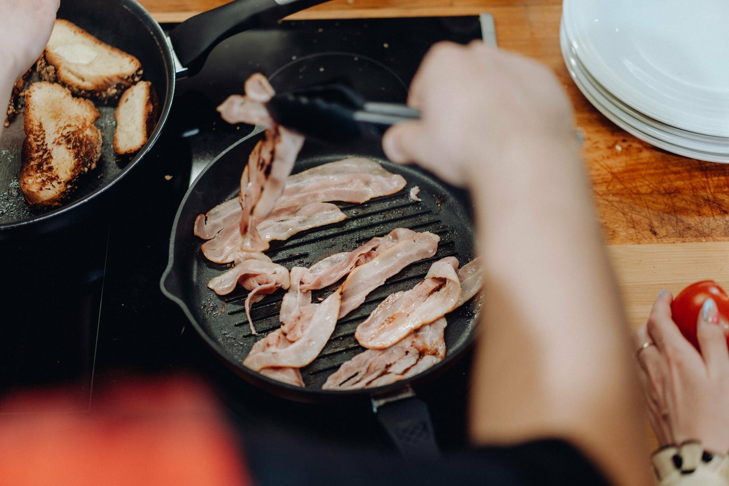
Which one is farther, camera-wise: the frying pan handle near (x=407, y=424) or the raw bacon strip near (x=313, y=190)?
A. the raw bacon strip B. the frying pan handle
A
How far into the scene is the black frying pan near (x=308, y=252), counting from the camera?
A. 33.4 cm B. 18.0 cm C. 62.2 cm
C
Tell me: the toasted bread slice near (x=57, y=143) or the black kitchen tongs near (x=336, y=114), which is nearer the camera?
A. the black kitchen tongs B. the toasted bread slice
A
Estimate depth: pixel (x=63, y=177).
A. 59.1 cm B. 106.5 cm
A
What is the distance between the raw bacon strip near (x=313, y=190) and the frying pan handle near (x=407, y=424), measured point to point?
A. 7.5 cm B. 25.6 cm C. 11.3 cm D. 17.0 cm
B
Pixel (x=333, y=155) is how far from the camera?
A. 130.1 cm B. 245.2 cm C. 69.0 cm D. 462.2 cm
C
